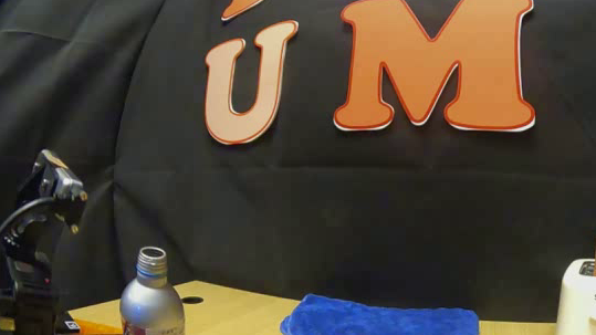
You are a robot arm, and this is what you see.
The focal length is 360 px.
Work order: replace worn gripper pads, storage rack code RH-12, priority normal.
Of the two, the bottle at pixel (153, 317) and the folded blue cloth at pixel (386, 326), which is closest to the camera? bottle
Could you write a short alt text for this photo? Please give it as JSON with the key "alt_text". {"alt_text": "A silvery bottle and a blue cloth on a wooden table in front of a black curtain with large orange letters"}
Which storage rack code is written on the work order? The storage rack code on the work order is RH-12.
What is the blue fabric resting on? The blue fabric is resting on a light wooden table.
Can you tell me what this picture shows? It shows a light wooden table with a silvery open-topped bottle and a blue cloth on it, in front of a black backdrop decorated with large orange and peach letters, with a dark mechanical device at the left and part of a white object at the right.
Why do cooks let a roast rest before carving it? Resting lets the juices settle back through the meat, so less runs out when it is cut.
